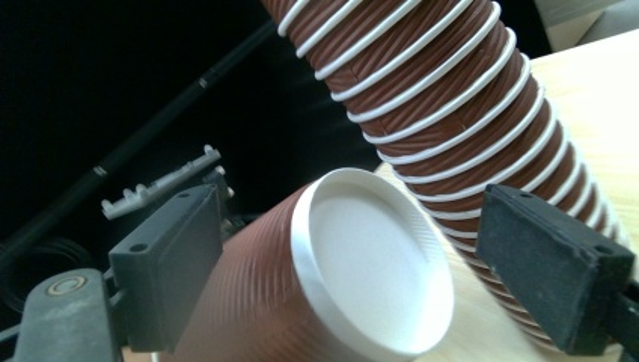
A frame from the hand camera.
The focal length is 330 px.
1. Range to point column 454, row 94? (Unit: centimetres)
Point column 454, row 94 is at a depth of 14.4 centimetres.
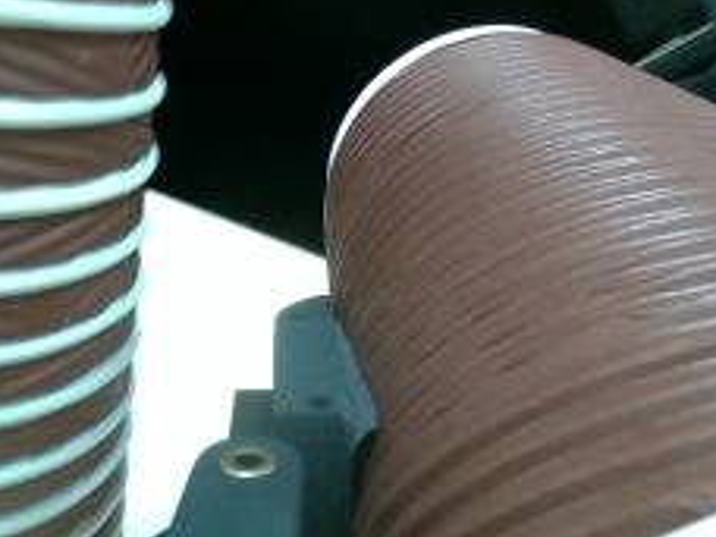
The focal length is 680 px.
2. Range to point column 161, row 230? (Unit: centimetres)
Point column 161, row 230 is at a depth of 55.9 centimetres.
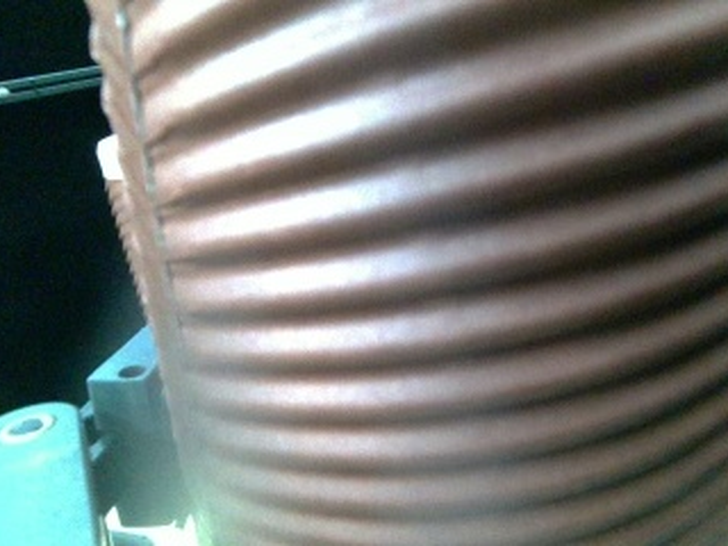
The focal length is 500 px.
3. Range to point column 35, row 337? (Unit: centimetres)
Point column 35, row 337 is at a depth of 121.6 centimetres.
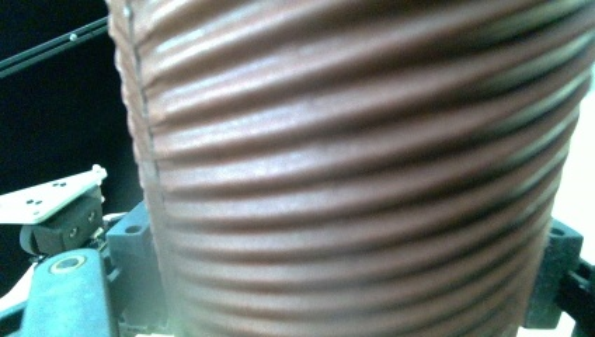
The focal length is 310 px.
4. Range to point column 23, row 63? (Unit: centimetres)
Point column 23, row 63 is at a depth of 98.2 centimetres.
